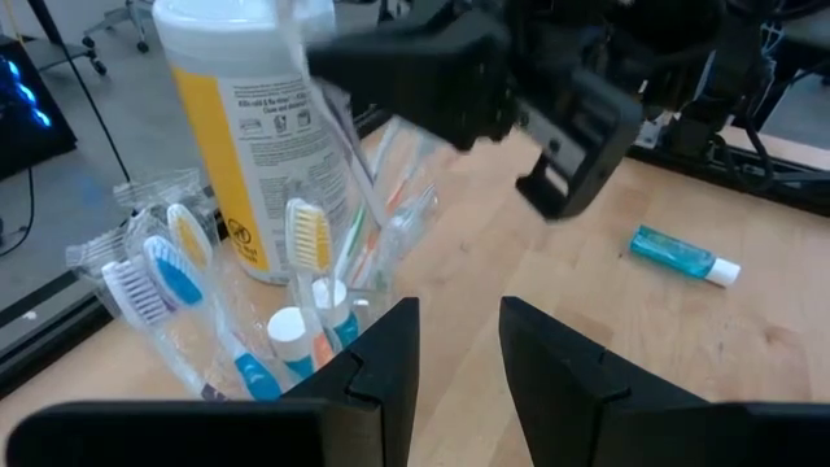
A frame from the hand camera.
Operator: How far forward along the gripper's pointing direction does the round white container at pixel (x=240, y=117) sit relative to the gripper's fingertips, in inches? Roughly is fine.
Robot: approx. 6 in
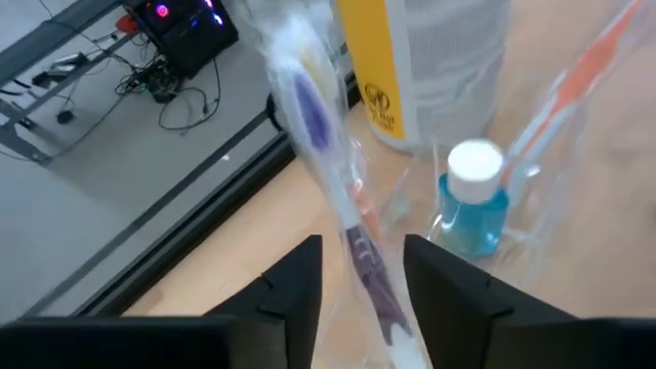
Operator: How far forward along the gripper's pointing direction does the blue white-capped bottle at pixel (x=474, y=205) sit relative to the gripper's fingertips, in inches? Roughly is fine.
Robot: approx. 2 in
